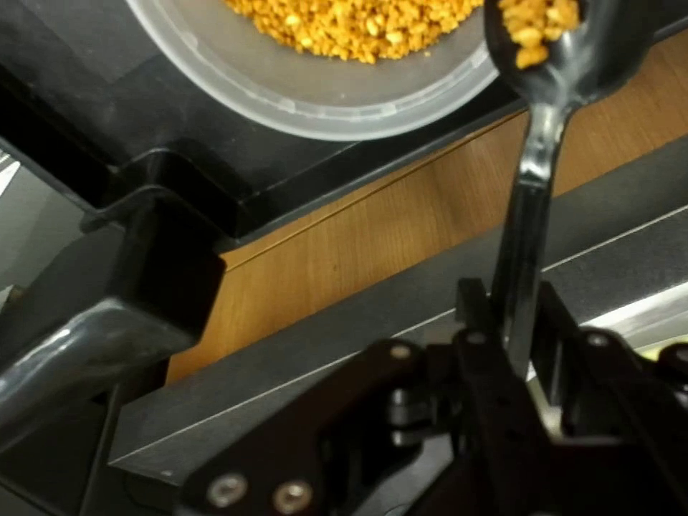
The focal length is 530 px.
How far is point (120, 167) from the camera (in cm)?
22.1
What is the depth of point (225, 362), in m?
0.329
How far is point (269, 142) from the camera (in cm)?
22.3
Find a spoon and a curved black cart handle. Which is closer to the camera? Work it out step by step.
Spoon: at (599, 51), depth ≈ 12.6 cm
Curved black cart handle: at (112, 309), depth ≈ 17.5 cm
Comparison: 12.6 < 17.5
Answer: spoon
